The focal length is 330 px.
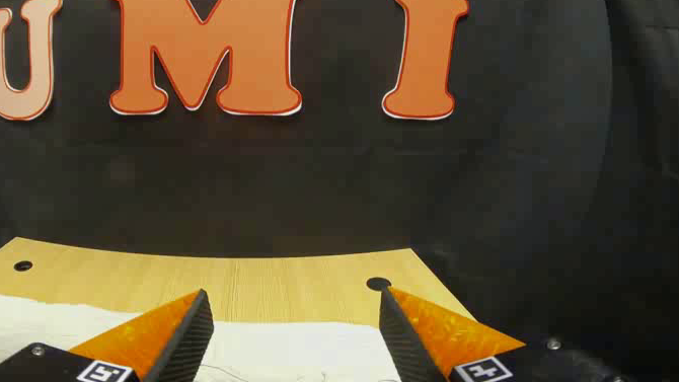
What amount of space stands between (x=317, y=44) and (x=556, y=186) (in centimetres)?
73.4

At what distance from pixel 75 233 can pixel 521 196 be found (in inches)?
44.90

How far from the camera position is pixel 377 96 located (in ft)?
1.901

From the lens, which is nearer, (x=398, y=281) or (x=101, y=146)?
(x=101, y=146)

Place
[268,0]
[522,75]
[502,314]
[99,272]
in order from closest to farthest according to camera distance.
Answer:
[268,0] < [99,272] < [522,75] < [502,314]

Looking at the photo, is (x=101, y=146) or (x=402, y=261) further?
(x=402, y=261)

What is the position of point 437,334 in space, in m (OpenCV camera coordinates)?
(0.039, 0.062, 0.109)

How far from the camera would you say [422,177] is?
701mm

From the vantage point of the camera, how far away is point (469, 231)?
815 millimetres

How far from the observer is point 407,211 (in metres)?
0.741

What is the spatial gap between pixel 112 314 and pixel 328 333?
363 mm

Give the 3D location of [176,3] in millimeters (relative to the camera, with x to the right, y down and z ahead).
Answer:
(-263, -352, 404)

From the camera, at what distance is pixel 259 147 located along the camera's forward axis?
58.6cm

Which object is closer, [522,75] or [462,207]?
[522,75]

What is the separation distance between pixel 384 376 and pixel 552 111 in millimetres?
772

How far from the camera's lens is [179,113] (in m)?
0.514

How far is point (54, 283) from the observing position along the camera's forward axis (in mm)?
433

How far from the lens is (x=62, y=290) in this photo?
1.389 ft

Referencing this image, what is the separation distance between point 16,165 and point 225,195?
0.514m

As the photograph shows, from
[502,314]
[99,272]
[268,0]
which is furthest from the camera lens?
[502,314]

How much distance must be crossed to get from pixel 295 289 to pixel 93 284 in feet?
1.322

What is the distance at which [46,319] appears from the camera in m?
0.335

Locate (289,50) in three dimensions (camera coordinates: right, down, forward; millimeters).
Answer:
(-80, -270, 498)
